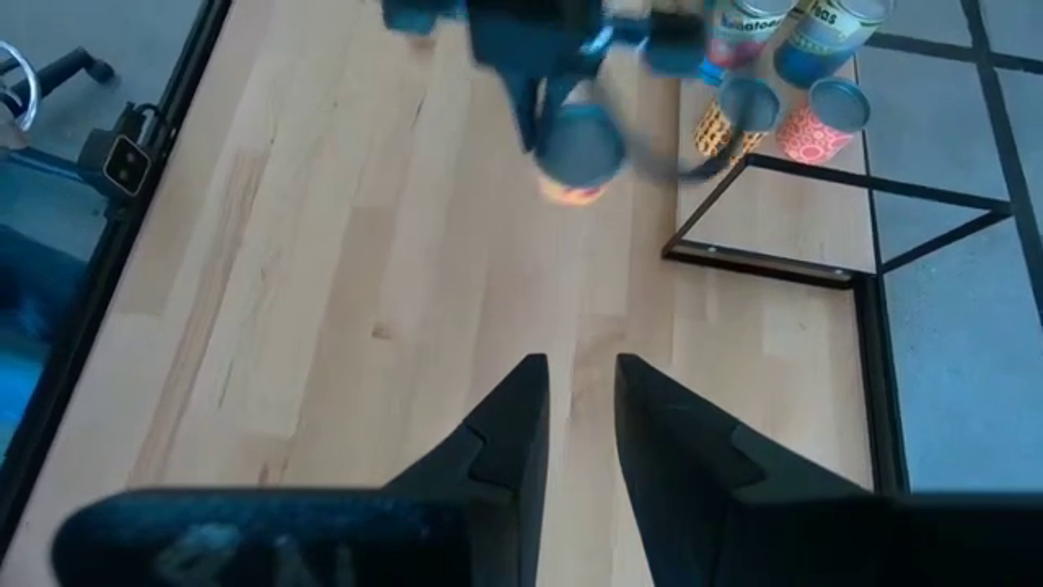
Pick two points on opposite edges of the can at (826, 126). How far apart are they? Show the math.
Physical size ≈ 5.4 cm
Endpoints: (805, 105), (845, 144)
Apparent size = √((845 - 805)² + (144 - 105)²) = 56 px
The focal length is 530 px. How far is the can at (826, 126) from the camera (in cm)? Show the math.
Depth = focal length · physical size / apparent size = 530 · 5.4 / 56 = 51.1 cm
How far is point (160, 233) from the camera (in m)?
0.50
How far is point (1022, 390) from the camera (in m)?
1.45
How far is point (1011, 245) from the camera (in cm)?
160.7
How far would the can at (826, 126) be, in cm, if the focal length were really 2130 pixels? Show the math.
Depth = focal length · physical size / apparent size = 2130 · 5.4 / 56 = 205.4 cm
